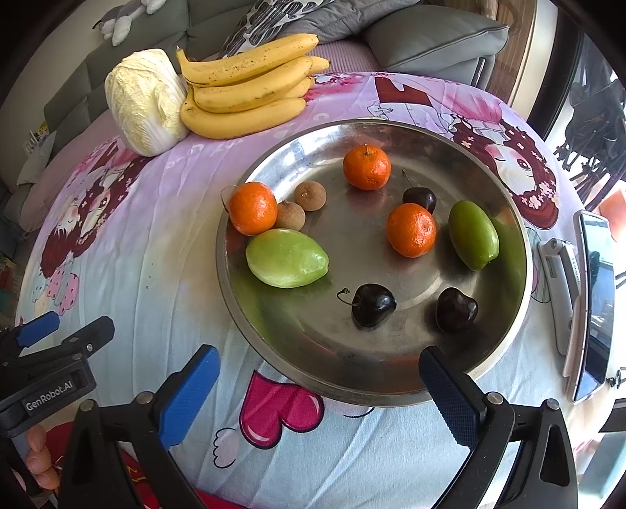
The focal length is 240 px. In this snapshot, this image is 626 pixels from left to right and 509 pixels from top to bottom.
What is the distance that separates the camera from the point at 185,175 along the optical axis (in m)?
0.231

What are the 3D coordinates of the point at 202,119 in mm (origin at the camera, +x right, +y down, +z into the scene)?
(-143, -195, 229)

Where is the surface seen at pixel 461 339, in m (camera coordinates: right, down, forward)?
(0.095, 0.042, 0.133)

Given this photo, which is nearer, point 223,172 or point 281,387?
point 281,387

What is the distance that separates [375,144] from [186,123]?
0.783 ft

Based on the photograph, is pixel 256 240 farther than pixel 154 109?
No

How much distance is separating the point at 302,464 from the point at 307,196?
183mm

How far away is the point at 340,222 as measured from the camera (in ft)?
0.599

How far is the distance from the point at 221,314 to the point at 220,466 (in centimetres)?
10.9

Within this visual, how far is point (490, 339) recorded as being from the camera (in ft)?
0.380

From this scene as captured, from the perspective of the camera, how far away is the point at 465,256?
14.5 centimetres

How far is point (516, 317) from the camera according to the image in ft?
0.360

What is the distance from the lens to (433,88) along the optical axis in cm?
26.8

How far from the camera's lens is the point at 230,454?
0.385 feet

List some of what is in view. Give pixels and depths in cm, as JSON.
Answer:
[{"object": "round steel tray", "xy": [509, 313], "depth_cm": 11.7}]

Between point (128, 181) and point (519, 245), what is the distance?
1.511 feet

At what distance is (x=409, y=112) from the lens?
236 mm
